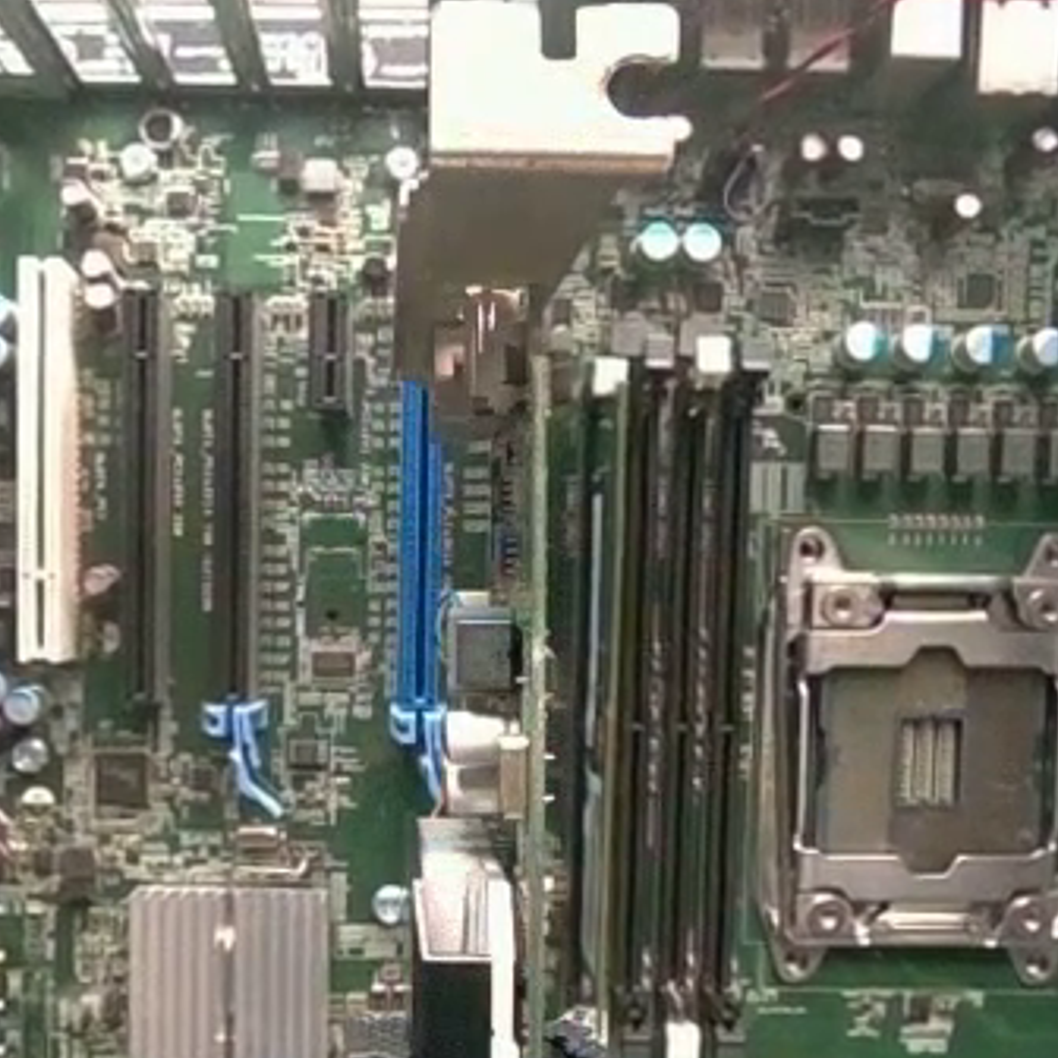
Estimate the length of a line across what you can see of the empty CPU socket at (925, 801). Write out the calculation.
Real size ≈ 8.4 cm
Edge pixels: (924, 944), (929, 570)
Size in the image = √((929 − 924)² + (944 − 570)²) = 374 px
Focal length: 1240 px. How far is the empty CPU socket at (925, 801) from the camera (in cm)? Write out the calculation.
Depth = focal length × real size / size in the image = 1240 × 8.4 / 374 = 27.9 cm
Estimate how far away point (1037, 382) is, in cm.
27.5
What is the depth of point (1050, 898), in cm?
28.1
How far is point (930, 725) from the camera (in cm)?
27.9
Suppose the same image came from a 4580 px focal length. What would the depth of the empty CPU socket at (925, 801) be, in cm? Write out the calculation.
Depth = focal length × real size / size in the image = 4580 × 8.4 / 374 = 102.9 cm
